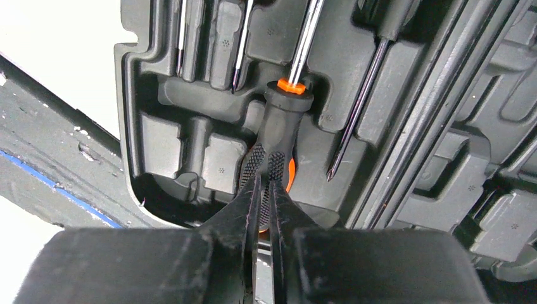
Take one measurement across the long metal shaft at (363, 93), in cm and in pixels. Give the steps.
Actual size ≈ 8.1 cm
Endpoints: (329, 180), (386, 39)
Size in pixels = √((386 − 329)² + (180 − 39)²) = 152 px
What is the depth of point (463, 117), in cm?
15.1
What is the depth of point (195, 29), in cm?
12.7
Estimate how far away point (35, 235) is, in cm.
23.8
